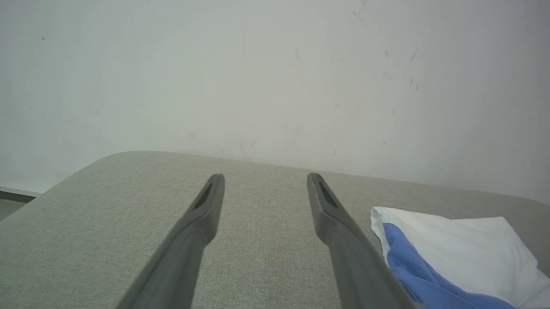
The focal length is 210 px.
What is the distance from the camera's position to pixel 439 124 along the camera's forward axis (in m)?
0.546

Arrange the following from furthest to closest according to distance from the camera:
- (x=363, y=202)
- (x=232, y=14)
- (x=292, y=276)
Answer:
(x=232, y=14)
(x=363, y=202)
(x=292, y=276)

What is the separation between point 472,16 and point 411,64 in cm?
15.7

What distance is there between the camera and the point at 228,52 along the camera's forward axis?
0.494 m

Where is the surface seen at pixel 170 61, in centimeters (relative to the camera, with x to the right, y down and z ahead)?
(-25.2, -21.6, 50.9)

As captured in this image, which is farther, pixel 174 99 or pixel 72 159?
pixel 72 159

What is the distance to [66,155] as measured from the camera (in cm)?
64.9

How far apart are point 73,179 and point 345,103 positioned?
1.903ft

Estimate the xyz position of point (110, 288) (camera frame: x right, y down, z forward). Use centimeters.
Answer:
(-15.3, 13.0, 18.9)

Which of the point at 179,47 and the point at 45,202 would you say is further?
the point at 179,47

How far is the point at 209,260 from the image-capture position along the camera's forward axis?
0.224 meters

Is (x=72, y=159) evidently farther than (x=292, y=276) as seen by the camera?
Yes

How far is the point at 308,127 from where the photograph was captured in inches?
22.26

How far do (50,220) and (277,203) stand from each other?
0.298 meters

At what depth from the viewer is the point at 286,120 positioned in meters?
0.561

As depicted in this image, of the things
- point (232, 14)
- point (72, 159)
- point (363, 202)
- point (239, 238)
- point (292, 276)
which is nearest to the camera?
point (292, 276)

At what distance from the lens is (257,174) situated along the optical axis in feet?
1.328

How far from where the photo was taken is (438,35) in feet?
1.498

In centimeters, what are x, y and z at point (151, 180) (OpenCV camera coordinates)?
(-20.9, 5.3, 35.9)

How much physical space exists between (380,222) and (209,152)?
47.4 centimetres

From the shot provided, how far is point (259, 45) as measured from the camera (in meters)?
0.484

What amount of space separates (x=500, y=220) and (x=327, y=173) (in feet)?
0.902

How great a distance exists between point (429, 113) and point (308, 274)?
0.531 meters
